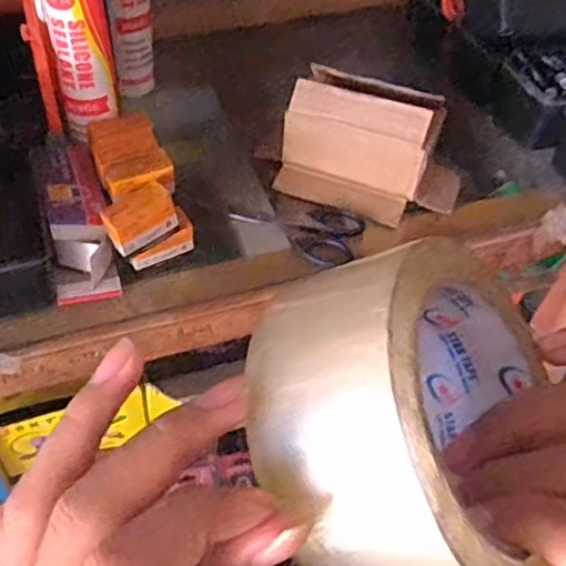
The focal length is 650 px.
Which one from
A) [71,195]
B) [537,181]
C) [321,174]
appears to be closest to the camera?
[71,195]

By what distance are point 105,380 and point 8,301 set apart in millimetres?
333

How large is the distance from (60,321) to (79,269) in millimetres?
45

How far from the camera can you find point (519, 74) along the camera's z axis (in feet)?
2.019

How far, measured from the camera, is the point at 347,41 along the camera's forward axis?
77.0 cm

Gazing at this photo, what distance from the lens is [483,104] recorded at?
26.88 inches

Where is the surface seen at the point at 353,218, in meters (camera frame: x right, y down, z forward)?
(0.058, -0.057, 0.567)

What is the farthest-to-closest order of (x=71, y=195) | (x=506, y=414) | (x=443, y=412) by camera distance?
1. (x=71, y=195)
2. (x=443, y=412)
3. (x=506, y=414)

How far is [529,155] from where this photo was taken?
0.643m

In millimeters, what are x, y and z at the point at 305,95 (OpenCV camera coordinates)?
(18, -158, 544)

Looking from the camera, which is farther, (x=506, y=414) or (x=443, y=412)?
(x=443, y=412)

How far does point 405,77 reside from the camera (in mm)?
735

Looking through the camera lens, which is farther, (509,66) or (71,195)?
(509,66)

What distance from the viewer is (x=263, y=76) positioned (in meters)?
0.797

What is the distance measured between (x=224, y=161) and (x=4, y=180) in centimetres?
35.1

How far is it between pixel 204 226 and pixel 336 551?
26.39 inches

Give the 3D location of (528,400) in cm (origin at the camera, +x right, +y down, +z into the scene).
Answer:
(7.8, 3.7, 22.8)

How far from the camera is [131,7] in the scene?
58.9cm

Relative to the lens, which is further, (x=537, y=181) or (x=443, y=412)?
(x=537, y=181)

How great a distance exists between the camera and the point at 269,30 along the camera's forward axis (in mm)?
787

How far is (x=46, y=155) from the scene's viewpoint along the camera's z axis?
1.725ft

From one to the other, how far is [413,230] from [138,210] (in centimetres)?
23.4

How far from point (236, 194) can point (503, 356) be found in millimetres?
621
